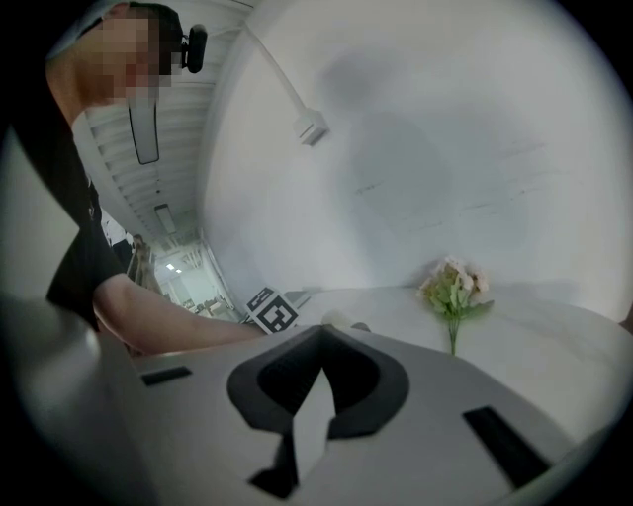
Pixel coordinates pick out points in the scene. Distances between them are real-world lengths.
Q: Measure pixel (207, 234) to pixel (430, 213), straight line. Round it.
A: 130 inches.
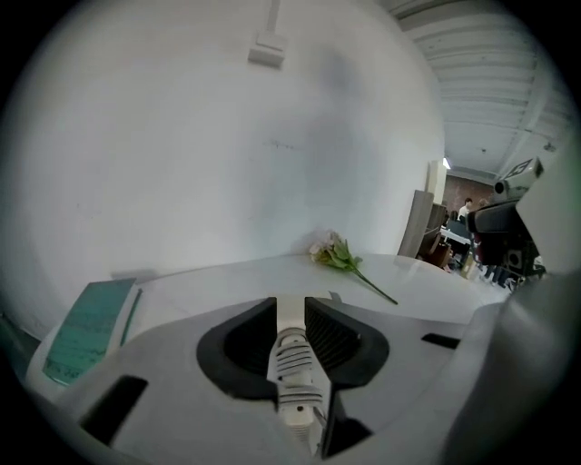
Q: Measure pixel (355, 234) to pixel (382, 227), straight line. Round it.
A: 9 inches.
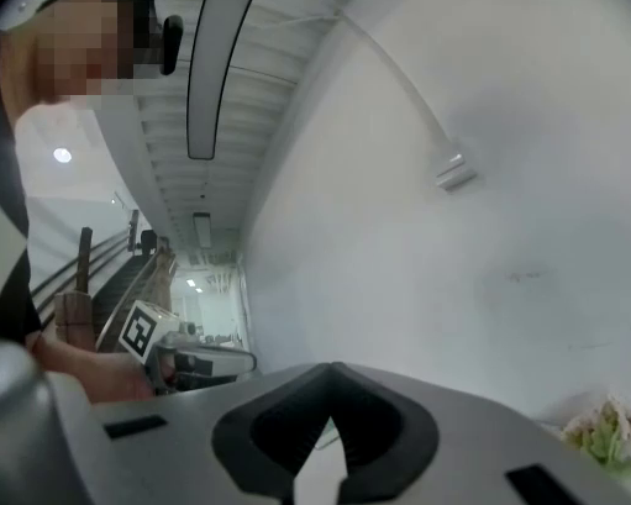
Q: Measure pixel (352, 195) to pixel (268, 283), straight line. Round it.
A: 54 inches.
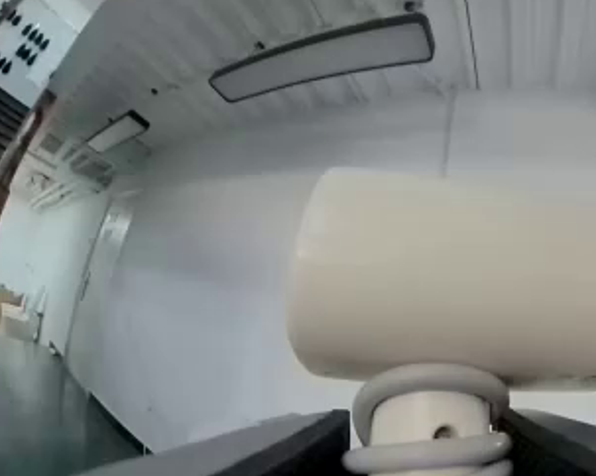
Q: Measure pixel (183, 71) to pixel (400, 419), straight line. Round it.
A: 105 inches.
